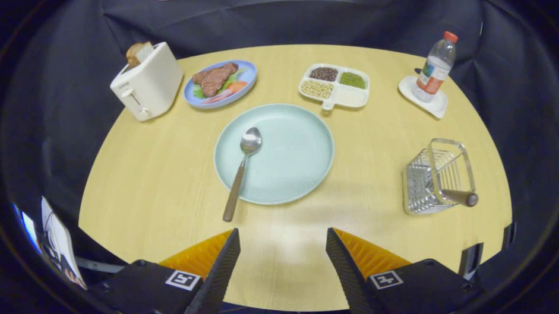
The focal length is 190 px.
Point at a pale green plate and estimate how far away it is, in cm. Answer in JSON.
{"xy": [295, 154], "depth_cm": 32.4}
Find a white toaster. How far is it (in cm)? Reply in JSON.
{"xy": [147, 83], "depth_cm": 30.5}
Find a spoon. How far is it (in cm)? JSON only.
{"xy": [242, 168], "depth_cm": 28.7}
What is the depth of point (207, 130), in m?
0.38
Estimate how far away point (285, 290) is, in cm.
19.6
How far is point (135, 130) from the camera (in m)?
0.40
